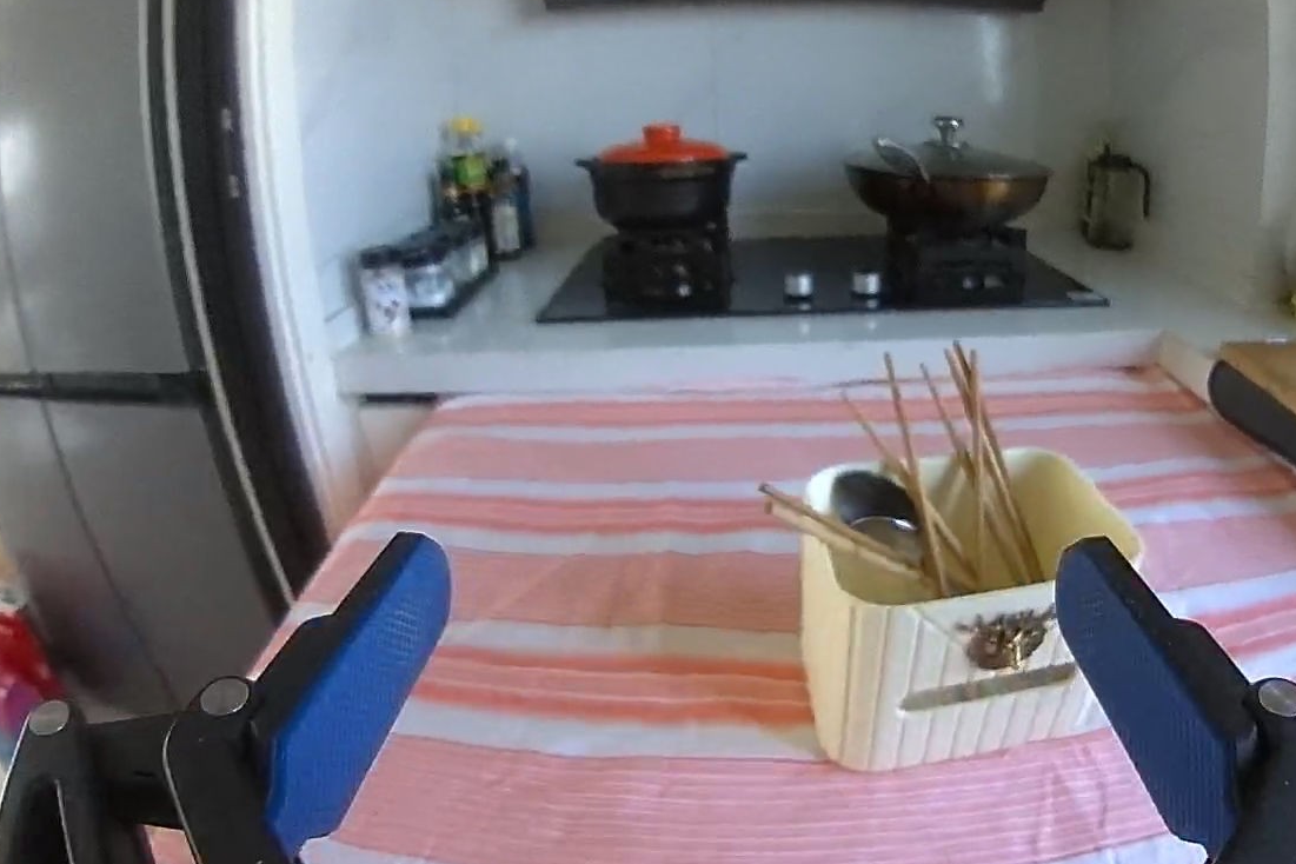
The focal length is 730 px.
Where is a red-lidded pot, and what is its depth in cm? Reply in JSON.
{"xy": [666, 178], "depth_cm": 97.8}
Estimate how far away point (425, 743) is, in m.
0.340
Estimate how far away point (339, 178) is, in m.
0.812
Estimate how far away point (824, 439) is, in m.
0.698
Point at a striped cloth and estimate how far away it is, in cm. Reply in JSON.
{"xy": [600, 858], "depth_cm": 28.2}
